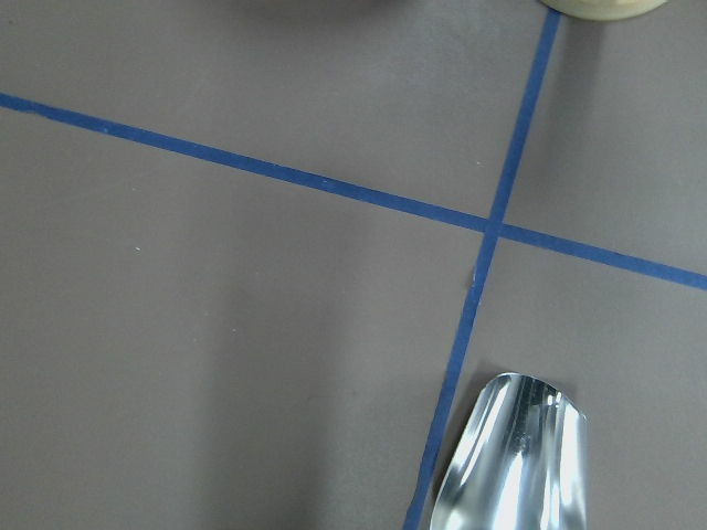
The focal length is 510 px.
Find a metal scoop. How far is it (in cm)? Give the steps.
Position in the image: (516, 475)
Opposite edges: (455, 451), (584, 451)
Size in the image = 584 - 455 = 129 px
Real size: about 8.6 cm
Depth = focal length * real size / size in the image = 510 * 8.6 / 129 = 34.0 cm
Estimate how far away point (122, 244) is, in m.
0.37
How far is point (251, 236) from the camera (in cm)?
36.3
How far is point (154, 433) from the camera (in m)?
0.37
